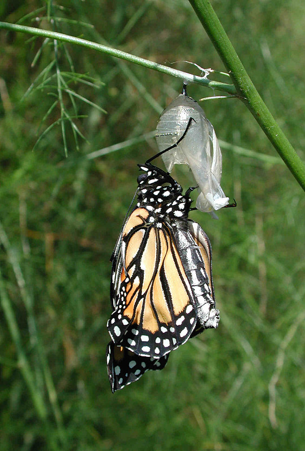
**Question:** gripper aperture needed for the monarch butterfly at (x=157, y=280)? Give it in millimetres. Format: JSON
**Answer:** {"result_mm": 22}

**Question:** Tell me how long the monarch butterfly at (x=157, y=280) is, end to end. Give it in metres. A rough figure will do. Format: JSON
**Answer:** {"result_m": 0.06}

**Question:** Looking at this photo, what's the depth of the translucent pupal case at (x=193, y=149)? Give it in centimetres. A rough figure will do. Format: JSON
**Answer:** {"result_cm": 13}

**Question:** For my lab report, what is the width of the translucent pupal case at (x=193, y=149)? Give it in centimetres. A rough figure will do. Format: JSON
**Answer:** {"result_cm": 1}

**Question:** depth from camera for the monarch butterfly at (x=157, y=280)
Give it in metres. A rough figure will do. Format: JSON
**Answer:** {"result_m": 0.15}

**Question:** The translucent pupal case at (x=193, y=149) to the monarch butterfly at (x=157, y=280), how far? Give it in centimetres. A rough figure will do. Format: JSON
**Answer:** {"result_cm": 3}

